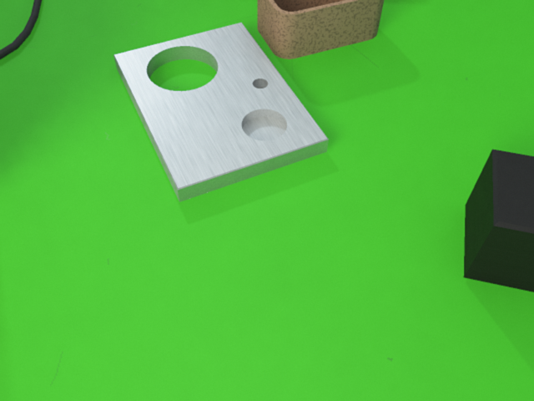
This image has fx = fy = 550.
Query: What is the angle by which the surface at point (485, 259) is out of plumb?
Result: approximately 0°
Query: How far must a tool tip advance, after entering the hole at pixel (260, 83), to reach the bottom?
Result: approximately 6 millimeters
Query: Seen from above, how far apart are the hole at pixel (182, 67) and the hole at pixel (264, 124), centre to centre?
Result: approximately 60 millimeters
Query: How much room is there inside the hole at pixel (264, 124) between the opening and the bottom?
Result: approximately 5 millimeters
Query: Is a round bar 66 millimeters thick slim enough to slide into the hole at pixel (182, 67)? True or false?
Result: false
